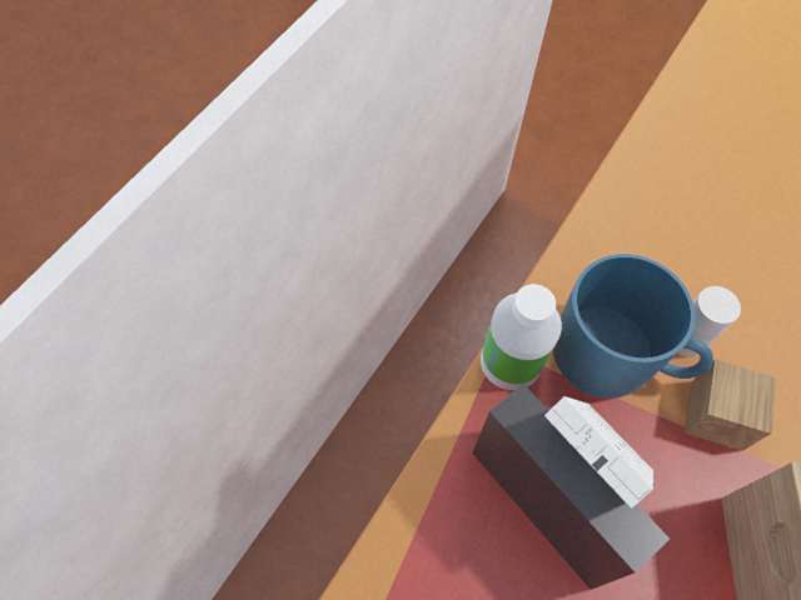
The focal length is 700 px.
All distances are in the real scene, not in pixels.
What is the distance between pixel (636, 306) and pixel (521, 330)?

~0.150 m.

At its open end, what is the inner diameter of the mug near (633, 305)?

~0.089 m.

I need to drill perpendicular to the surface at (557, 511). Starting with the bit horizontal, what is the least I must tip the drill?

~0 degrees.

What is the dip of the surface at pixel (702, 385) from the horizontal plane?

~90 degrees.

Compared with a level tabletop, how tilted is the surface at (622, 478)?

~27 degrees.

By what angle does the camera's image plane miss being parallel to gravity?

~62 degrees.

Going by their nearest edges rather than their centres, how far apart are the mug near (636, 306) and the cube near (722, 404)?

~0.004 m.

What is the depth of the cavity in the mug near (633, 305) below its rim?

~0.084 m.

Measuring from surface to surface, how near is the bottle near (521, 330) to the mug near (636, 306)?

~0.009 m.

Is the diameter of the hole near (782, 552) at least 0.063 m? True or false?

False.

